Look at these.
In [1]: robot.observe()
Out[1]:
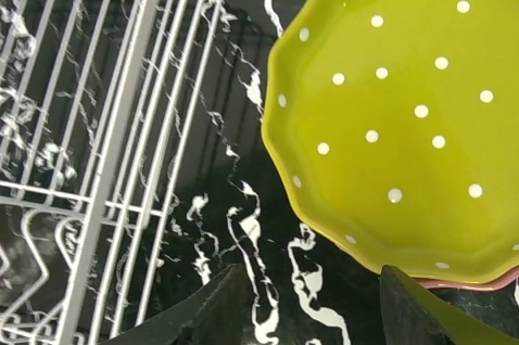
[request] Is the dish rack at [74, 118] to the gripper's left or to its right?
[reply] left
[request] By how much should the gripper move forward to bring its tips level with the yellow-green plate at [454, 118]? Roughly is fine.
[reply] 115 millimetres
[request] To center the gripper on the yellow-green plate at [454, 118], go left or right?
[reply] right
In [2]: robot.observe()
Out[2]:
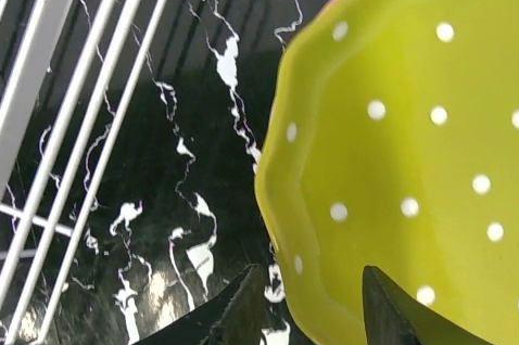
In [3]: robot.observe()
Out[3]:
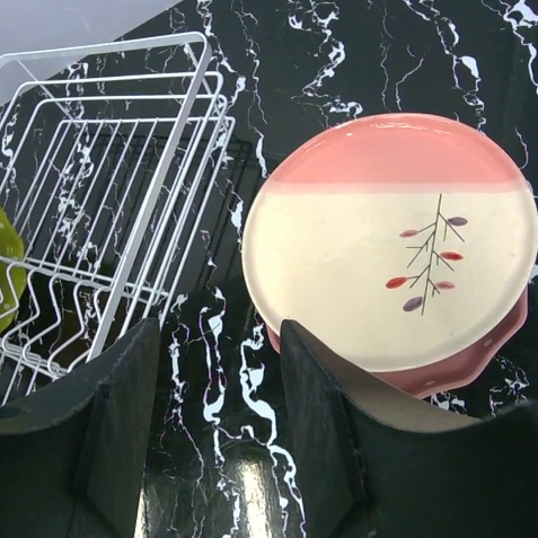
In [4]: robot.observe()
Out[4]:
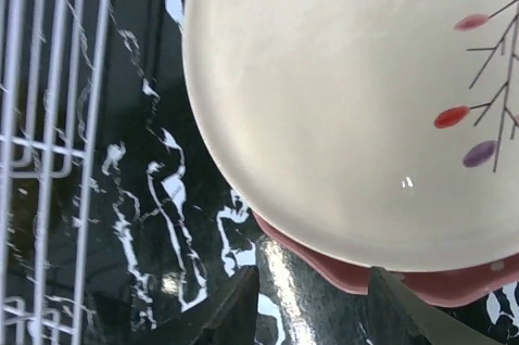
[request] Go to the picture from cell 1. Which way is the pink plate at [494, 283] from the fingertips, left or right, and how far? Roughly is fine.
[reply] right by 92 millimetres
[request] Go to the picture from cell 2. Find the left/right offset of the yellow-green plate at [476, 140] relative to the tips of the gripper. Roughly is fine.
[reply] right by 67 millimetres
